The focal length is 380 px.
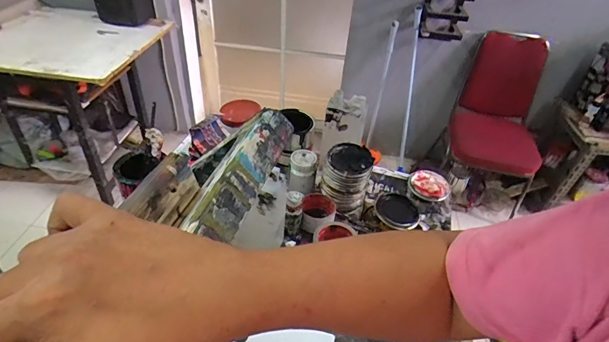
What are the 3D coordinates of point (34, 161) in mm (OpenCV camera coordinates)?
(-1326, -46, 1848)

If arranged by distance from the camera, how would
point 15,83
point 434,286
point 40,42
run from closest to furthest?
point 434,286
point 15,83
point 40,42

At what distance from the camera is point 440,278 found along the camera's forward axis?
326mm

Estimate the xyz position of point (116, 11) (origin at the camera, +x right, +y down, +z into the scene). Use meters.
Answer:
(-0.971, -0.825, 1.941)

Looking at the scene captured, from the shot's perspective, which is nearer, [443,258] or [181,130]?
[443,258]

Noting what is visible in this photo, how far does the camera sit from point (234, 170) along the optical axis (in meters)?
0.32

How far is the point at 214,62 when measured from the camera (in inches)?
96.38

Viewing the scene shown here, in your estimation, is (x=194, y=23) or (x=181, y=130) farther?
(x=181, y=130)

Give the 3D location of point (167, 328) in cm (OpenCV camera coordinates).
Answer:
(-7.0, 8.1, 19.2)

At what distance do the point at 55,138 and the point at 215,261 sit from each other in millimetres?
2174

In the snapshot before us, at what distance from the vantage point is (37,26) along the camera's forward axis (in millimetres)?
1841

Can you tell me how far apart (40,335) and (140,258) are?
0.05 meters

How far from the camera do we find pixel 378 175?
1.00 meters

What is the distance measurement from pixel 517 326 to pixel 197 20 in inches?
92.25

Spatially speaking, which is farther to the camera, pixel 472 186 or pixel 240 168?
pixel 472 186

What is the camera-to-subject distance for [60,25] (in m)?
1.88

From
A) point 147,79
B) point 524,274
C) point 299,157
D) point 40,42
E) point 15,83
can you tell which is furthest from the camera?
point 147,79

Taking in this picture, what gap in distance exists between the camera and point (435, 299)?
1.071ft

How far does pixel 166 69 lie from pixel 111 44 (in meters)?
0.46

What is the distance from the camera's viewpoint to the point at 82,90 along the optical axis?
5.378ft

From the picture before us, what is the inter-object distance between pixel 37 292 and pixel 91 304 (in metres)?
0.02

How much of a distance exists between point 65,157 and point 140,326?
2004 millimetres

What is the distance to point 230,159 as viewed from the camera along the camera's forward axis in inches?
13.31
